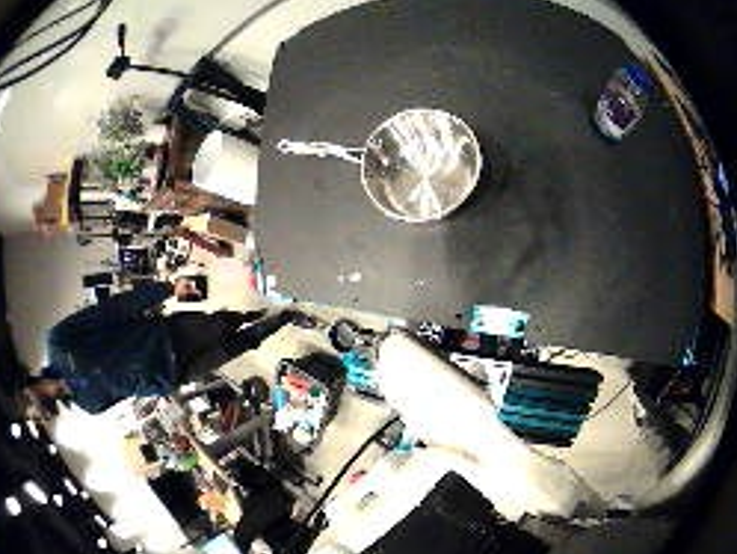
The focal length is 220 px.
**How far back from the lens is the point at <531, 217>?**
33.2 centimetres

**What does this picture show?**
A fisheye view of a cluttered room shows a dark tabletop holding a shiny metal pan and a small container with a blue top, with a person in dark clothing and assorted equipment nearby.

**70 centimetres: is the point at <406, 303> farther than that from the camera? Answer yes or no.**
No

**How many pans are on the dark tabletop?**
There is one pan.

**Can you tell how far the steel pan at pixel <421, 164> is from the camera?**
39.6 centimetres

